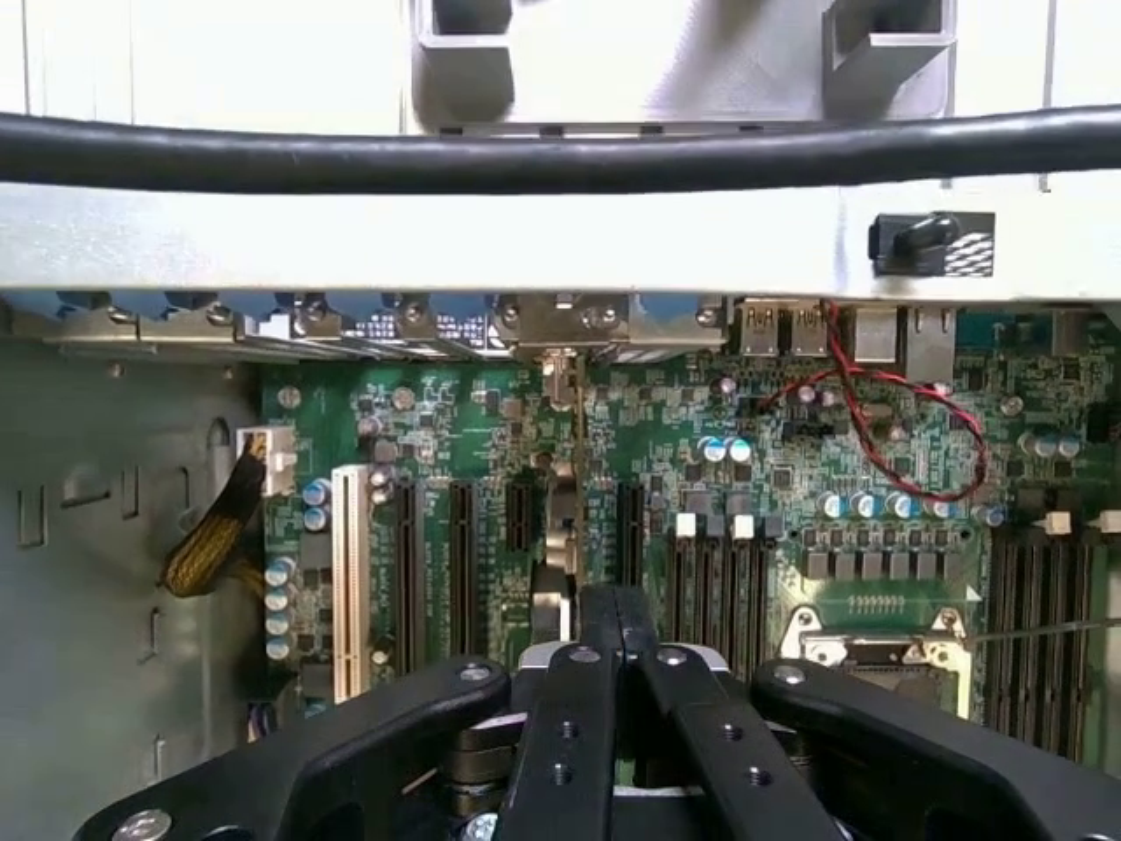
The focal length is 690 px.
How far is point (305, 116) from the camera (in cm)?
25.9
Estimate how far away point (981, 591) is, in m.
0.262
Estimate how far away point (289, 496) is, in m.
0.255
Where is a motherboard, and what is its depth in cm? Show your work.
Location: (468, 491)
Edge pixels: (294, 482), (1107, 540)
Apparent size = sqrt((1107 - 294)^2 + (540 - 482)^2) = 815 px
True size ≈ 30.2 cm
Depth = focal length * true size / apparent size = 690 * 30.2 / 815 = 25.6 cm
